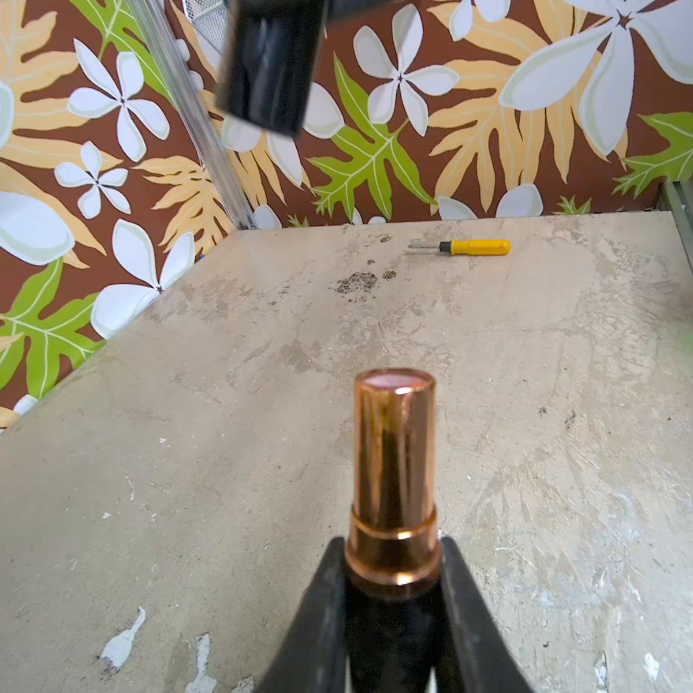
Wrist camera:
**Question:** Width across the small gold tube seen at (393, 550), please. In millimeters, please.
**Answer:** 15 millimeters

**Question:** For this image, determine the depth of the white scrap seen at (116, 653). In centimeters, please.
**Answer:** 25.2 centimeters

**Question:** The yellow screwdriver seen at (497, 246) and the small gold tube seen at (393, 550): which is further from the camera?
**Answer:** The yellow screwdriver

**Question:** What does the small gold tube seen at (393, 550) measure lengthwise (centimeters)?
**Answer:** 4.0 centimeters

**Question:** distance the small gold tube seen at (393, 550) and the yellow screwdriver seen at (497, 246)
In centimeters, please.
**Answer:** 45.8 centimeters

